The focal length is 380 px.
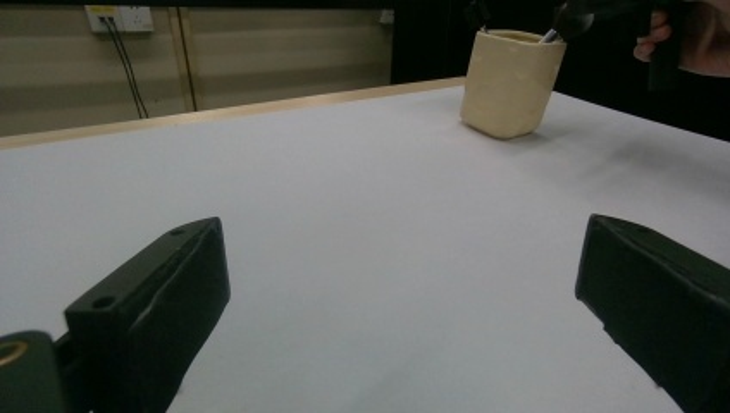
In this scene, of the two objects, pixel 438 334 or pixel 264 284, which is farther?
pixel 264 284

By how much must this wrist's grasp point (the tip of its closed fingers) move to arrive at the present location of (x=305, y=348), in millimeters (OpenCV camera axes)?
(-40, 64, 75)

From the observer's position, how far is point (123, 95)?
126.9cm

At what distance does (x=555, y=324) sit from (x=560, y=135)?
1.099 feet

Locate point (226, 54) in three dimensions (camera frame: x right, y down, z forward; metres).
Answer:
(-0.536, -0.589, 1.432)

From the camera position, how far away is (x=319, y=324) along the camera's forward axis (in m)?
0.20

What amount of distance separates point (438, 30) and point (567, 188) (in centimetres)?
106.4

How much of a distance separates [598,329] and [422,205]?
14.9cm

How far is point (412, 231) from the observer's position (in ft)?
0.92

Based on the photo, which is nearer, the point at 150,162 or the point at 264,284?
the point at 264,284

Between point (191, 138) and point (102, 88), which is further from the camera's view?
point (102, 88)

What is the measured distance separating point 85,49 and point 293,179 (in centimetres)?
124.3

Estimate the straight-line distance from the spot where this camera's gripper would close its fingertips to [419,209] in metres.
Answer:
0.20

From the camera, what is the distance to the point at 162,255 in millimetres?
72

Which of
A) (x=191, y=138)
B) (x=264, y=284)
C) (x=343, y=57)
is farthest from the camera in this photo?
(x=343, y=57)

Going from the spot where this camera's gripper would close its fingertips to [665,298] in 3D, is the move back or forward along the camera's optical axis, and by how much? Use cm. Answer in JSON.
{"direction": "back", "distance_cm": 4.6}

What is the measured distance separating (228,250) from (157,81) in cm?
134.4

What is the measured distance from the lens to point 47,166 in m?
0.32

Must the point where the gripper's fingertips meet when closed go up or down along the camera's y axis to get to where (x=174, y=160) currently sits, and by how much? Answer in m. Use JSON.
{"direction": "up", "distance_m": 0.050}

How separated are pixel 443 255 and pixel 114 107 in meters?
1.42

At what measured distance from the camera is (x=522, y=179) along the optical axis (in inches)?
14.25

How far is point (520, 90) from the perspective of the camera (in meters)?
0.41

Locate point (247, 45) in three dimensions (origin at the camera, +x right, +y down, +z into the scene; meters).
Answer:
(-0.465, -0.634, 1.459)

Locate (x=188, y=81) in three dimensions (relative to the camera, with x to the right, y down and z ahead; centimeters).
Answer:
(-66.2, -46.9, 139.0)

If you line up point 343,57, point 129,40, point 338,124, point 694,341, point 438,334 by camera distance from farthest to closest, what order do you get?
point 343,57 → point 129,40 → point 338,124 → point 438,334 → point 694,341

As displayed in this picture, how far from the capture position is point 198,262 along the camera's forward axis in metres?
0.08

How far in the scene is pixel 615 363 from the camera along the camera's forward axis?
19.5 cm
